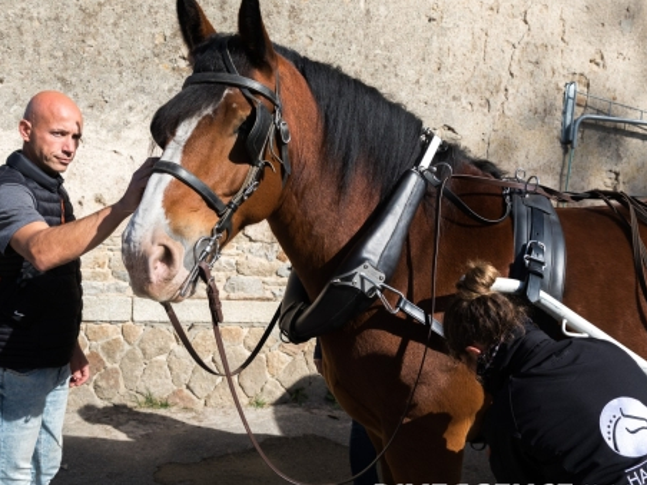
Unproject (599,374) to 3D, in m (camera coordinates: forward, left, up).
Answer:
(1.91, -0.72, -0.34)

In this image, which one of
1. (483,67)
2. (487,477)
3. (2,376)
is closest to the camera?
(2,376)

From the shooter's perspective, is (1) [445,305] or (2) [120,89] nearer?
(1) [445,305]

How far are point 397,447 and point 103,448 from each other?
2.55m

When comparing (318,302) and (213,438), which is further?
(213,438)

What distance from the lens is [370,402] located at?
7.60ft

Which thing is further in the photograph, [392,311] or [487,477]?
[487,477]

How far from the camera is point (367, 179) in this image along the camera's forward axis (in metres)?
2.31

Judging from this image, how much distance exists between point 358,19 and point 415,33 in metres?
0.41

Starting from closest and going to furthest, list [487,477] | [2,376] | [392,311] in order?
[392,311], [2,376], [487,477]

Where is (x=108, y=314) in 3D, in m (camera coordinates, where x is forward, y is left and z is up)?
(4.74, 1.41, -0.47)

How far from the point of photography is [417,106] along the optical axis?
5.05 meters

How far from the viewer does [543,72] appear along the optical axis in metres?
5.16

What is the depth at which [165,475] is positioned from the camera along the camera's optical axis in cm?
397

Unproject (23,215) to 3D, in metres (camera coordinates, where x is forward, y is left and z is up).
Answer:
(2.43, 1.01, 0.09)

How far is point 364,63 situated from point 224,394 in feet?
8.01

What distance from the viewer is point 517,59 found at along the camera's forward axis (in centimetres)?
511

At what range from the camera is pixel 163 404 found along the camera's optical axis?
15.9 feet

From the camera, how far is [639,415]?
1.86m

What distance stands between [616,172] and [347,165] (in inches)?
146

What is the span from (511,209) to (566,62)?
10.7 feet

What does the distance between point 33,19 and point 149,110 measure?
90 cm

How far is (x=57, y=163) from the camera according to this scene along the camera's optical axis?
267 cm
